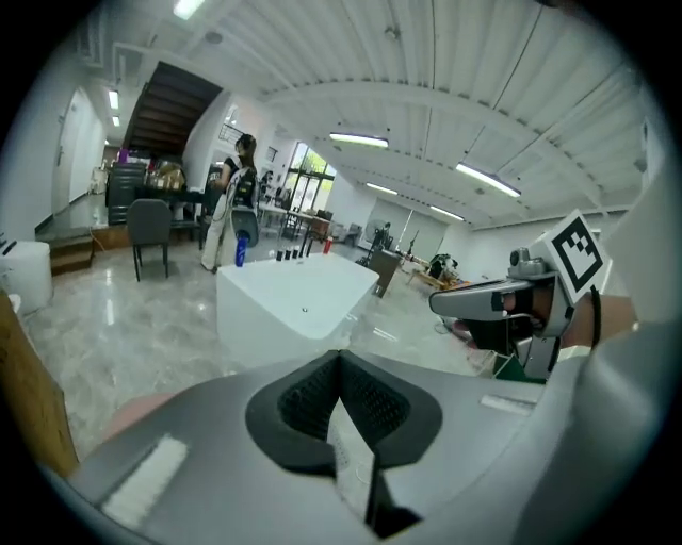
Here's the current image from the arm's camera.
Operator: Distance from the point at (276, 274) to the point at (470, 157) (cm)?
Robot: It comes to 334 cm.
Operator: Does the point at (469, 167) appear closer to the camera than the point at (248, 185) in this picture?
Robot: No
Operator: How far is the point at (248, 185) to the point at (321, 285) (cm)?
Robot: About 136 cm.
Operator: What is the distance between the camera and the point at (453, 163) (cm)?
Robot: About 235 cm.
